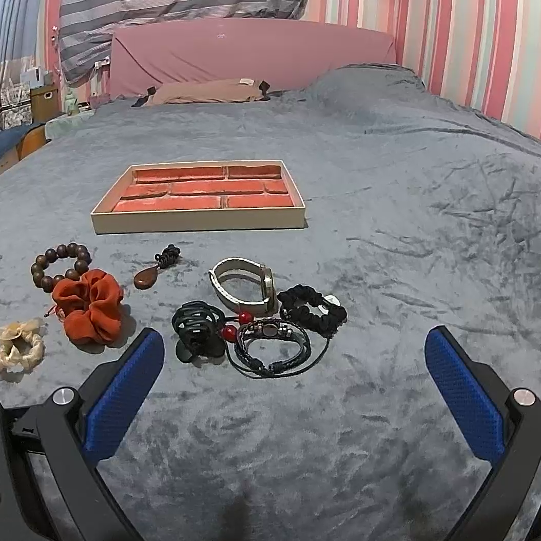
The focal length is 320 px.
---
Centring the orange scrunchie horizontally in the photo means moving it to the right.
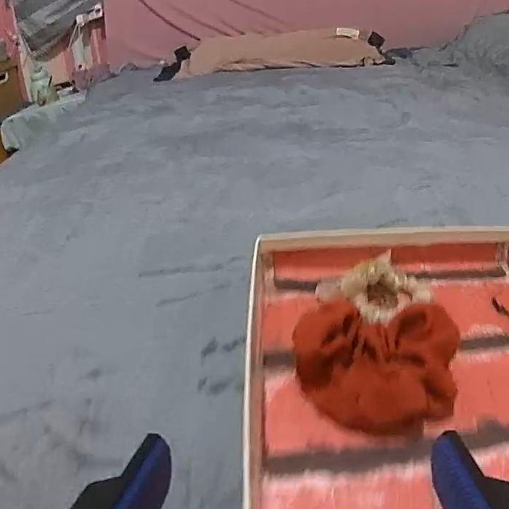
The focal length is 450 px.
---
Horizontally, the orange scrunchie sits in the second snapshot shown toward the right.
